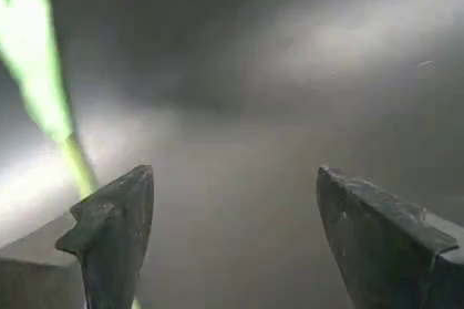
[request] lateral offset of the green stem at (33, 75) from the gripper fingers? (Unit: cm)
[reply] 9.6 cm to the left, more or less.
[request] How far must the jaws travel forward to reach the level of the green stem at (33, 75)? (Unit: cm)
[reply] The green stem at (33, 75) is 7.7 cm ahead.
